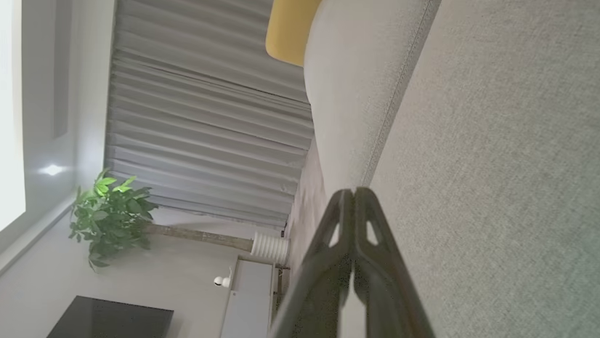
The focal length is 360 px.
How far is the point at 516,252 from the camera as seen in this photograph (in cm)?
15.7

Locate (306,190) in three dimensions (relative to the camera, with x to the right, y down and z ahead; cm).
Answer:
(6.3, 19.9, 340.0)

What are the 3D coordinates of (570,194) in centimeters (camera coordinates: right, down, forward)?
(11.3, 1.1, 13.6)

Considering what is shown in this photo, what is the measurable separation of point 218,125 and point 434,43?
3.645m

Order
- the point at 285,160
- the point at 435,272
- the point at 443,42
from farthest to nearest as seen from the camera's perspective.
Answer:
the point at 285,160
the point at 443,42
the point at 435,272

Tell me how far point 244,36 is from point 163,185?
5.995ft

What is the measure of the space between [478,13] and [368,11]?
0.499 meters

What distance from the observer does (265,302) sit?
281.6 cm

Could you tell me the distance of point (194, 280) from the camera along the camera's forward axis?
3.347m

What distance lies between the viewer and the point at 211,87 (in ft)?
12.064

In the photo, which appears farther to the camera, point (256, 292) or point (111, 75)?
point (111, 75)

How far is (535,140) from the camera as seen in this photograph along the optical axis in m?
0.162

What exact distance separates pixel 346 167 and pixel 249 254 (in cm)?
283.5

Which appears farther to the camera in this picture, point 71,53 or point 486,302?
point 71,53

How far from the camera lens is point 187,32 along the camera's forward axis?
3.484 m

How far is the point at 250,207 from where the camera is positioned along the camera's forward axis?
422.9 centimetres

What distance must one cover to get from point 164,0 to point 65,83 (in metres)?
1.165

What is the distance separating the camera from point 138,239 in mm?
3512

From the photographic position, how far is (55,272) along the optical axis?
313.7cm

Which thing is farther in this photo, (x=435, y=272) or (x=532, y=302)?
(x=435, y=272)

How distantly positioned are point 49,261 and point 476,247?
3.800 metres

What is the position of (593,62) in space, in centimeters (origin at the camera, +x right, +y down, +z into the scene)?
(12.7, -4.7, 13.9)

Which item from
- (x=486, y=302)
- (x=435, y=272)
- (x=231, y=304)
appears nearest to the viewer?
(x=486, y=302)
